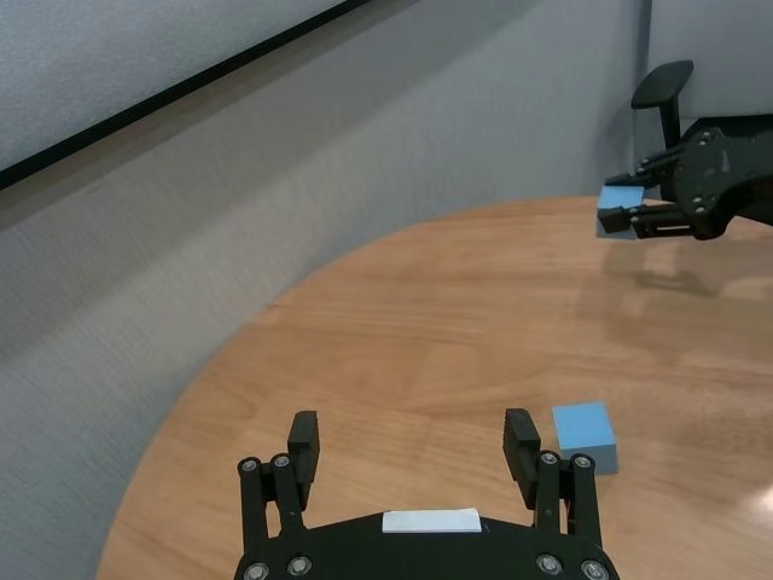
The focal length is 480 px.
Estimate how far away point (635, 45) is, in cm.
116.7
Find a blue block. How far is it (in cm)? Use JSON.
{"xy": [583, 428], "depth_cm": 27.3}
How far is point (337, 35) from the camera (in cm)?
55.9
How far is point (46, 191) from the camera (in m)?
0.390
